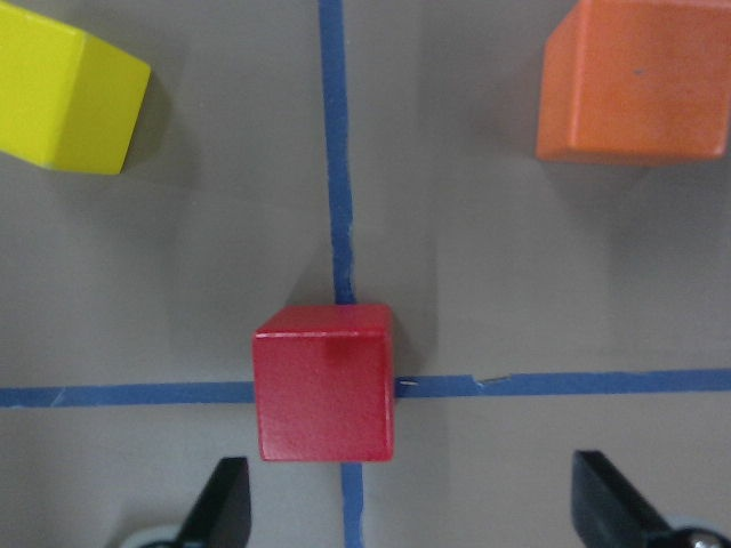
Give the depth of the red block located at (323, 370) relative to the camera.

7.4 inches.

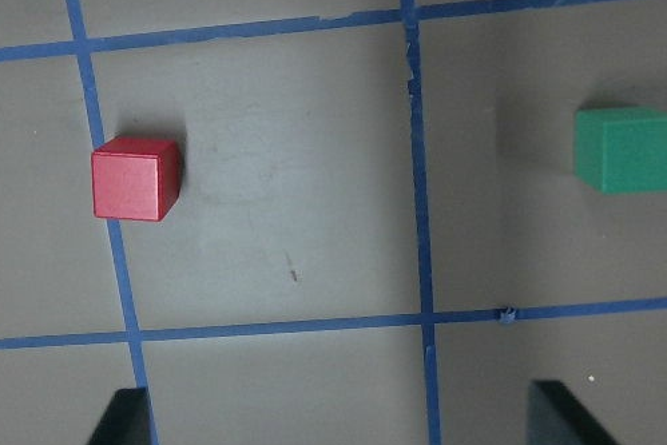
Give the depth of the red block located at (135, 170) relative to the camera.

16.8 inches.

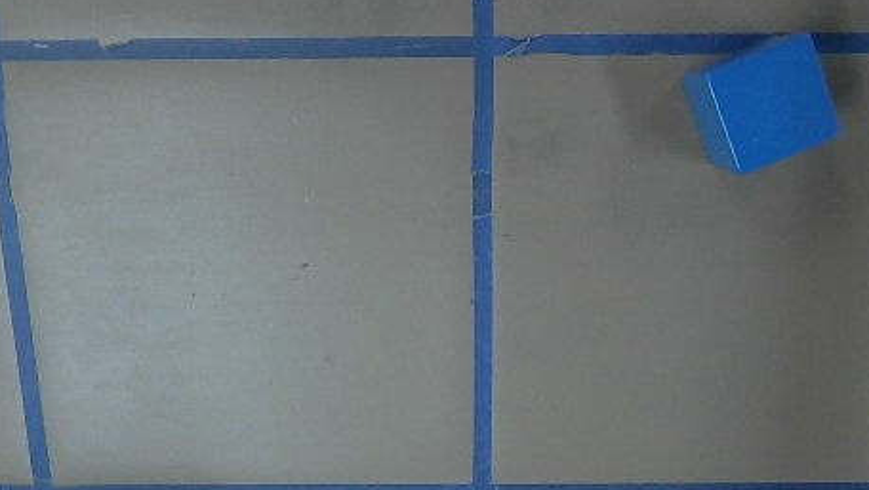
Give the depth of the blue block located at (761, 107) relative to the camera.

15.5 inches.

